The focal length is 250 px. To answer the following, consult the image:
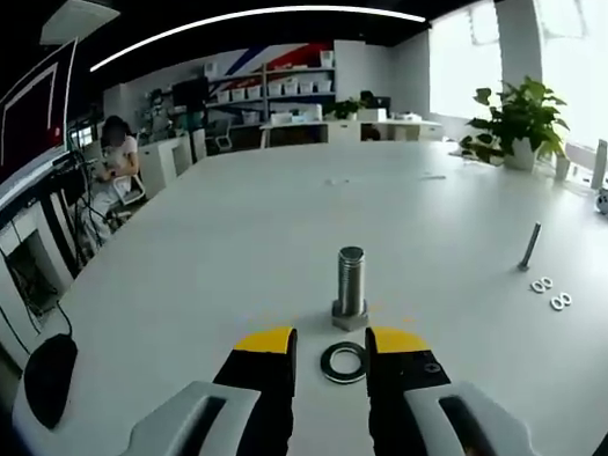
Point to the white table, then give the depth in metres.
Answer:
[229, 238], 0.331 metres

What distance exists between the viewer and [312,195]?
0.467m

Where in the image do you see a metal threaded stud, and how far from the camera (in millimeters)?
(350, 282), 160 millimeters

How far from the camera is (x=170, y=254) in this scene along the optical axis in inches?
11.96

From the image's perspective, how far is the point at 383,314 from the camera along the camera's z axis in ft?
0.623

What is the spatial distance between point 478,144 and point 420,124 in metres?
2.791

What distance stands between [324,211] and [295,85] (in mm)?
5948

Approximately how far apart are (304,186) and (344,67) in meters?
5.946

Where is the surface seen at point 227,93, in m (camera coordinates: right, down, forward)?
(-1.975, -3.320, 5.228)

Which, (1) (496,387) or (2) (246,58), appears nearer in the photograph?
(1) (496,387)

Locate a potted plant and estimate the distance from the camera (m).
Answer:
(519, 120), 0.484 m

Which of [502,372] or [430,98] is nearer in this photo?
[502,372]

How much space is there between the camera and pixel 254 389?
0.064 meters

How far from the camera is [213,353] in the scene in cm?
16.5

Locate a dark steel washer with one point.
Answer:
(344, 362)

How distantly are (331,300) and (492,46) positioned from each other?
3691mm

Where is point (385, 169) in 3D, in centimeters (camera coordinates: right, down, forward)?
(21.4, -15.5, 61.1)

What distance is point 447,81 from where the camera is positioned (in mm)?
3120

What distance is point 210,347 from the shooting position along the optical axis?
0.557 ft

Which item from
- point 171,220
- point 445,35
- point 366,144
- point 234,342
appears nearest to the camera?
point 234,342

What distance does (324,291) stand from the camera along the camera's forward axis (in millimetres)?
225
